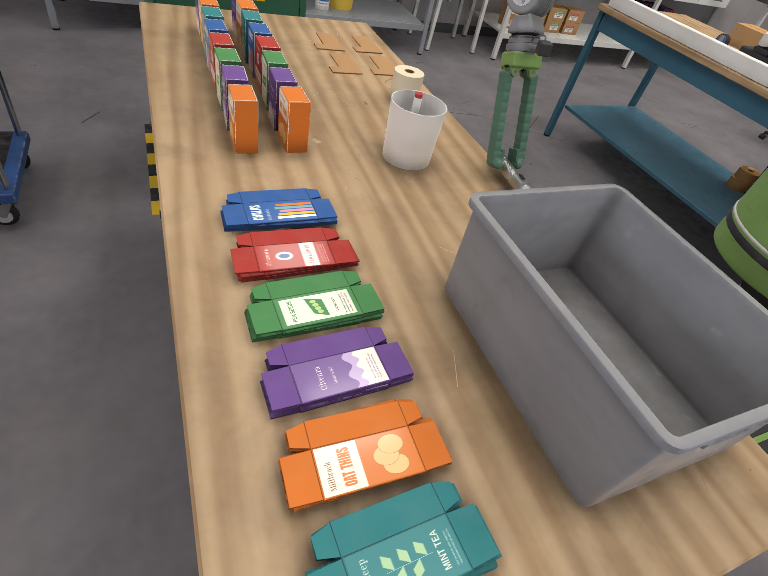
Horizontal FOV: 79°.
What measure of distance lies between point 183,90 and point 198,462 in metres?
0.907

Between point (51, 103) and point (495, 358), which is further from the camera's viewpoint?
point (51, 103)

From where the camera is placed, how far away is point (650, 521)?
55.6 cm

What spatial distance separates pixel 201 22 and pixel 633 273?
121.4 centimetres

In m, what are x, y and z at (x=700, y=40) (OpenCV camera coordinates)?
(1.641, -1.283, 2.419)

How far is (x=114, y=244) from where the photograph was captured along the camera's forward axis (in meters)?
1.897

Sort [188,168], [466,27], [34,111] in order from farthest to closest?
1. [466,27]
2. [34,111]
3. [188,168]

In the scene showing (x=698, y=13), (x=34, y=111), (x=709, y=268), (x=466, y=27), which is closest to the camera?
(x=709, y=268)

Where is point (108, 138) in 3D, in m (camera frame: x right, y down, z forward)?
(-1.421, -0.771, 2.405)

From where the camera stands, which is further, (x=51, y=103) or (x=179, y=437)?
(x=51, y=103)

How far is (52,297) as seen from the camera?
1662 millimetres

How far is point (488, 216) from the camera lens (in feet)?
2.046

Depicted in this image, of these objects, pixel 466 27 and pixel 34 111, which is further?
pixel 466 27

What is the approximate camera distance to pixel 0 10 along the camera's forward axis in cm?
321.8

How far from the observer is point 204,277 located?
2.269 ft

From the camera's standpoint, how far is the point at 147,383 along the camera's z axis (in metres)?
1.502

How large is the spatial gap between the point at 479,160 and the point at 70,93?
8.651 ft

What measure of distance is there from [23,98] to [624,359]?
313.6 cm

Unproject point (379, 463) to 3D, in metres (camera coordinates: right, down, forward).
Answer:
(-0.005, 0.198, 0.526)

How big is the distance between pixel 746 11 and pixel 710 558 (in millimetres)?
8200

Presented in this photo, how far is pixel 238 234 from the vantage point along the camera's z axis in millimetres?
772

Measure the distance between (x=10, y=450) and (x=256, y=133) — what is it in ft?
3.749

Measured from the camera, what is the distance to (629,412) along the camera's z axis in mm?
463
